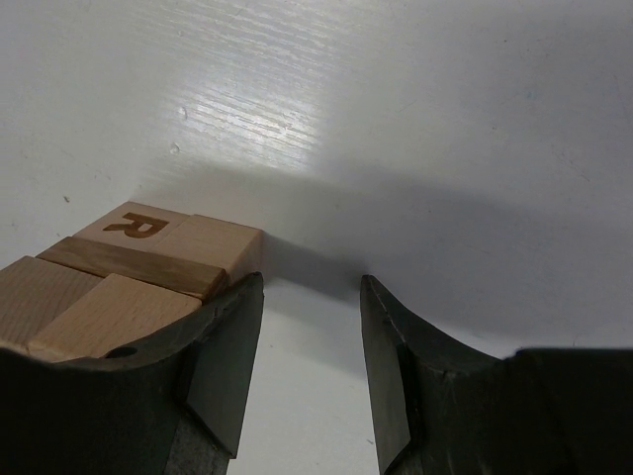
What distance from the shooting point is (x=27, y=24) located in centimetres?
13.1

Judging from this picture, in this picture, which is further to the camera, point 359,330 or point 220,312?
point 359,330

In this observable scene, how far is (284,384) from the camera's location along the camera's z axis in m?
0.191

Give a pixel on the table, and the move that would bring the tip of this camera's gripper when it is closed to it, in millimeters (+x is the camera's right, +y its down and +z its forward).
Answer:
[445, 119], offset (41, -53, -35)

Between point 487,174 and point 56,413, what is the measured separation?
11.7cm

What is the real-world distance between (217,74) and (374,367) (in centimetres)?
10.2

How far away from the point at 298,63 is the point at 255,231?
61 mm

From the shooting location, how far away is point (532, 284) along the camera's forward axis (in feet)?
0.440

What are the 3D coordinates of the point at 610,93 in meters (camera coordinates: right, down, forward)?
(0.076, -0.038, 0.102)

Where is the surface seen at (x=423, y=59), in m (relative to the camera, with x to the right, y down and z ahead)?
(0.028, -0.049, 0.108)

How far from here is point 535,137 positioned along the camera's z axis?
0.111 m

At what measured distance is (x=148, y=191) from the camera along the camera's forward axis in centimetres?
15.3

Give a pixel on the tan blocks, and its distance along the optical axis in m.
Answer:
(120, 282), 0.117 m

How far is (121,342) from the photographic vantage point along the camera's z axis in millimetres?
99

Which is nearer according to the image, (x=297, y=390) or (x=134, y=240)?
(x=134, y=240)

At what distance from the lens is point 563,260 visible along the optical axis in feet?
0.417

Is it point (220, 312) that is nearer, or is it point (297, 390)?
point (220, 312)

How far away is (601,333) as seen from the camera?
137 millimetres

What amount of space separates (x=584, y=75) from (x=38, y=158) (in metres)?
0.195
